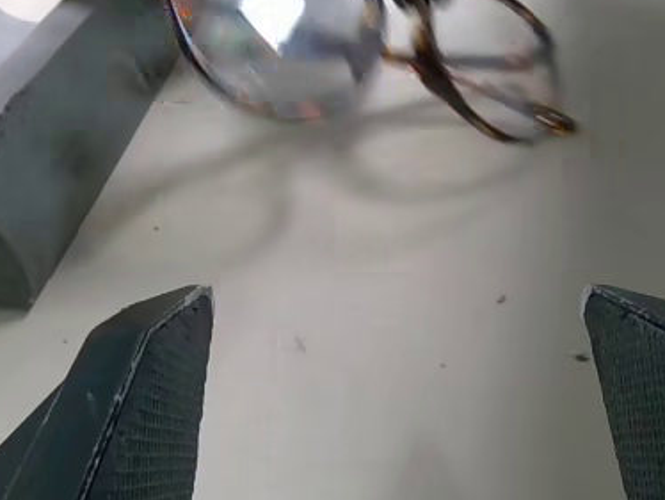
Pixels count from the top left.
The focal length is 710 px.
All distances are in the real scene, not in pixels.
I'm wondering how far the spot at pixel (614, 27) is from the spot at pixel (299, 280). ~163 millimeters
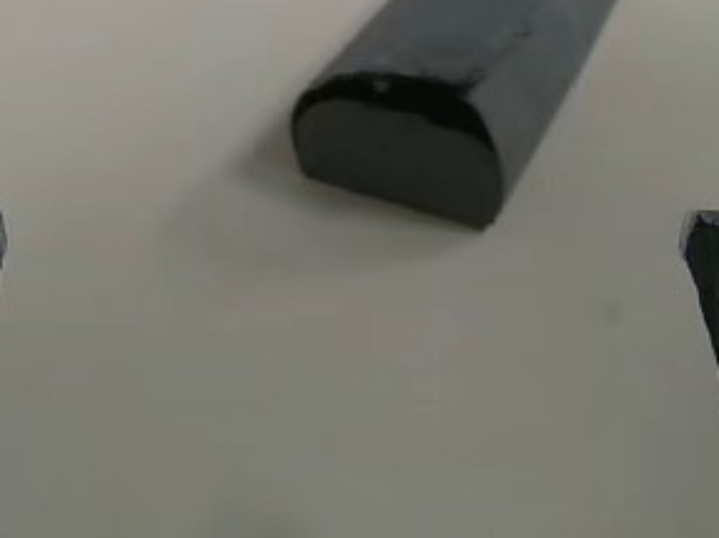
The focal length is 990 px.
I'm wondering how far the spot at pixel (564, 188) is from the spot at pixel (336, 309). ~77 millimeters
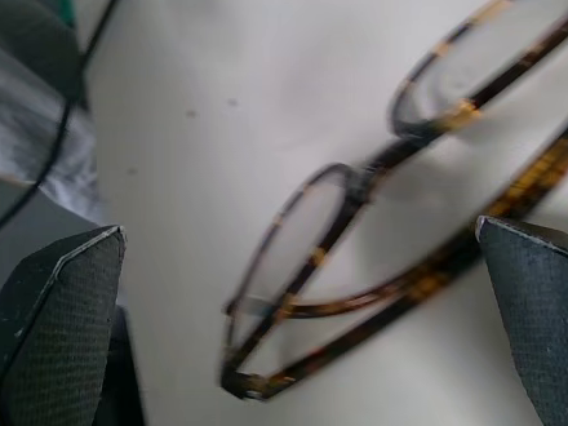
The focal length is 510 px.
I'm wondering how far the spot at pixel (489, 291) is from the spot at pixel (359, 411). ~43 millimeters
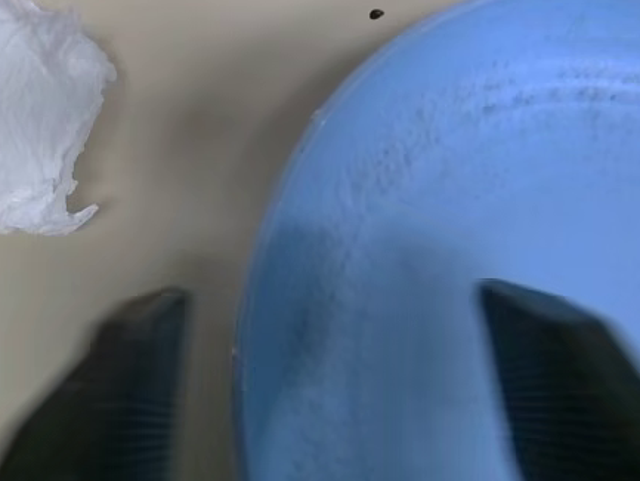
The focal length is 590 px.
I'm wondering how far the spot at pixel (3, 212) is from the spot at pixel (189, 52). ~67 millimeters
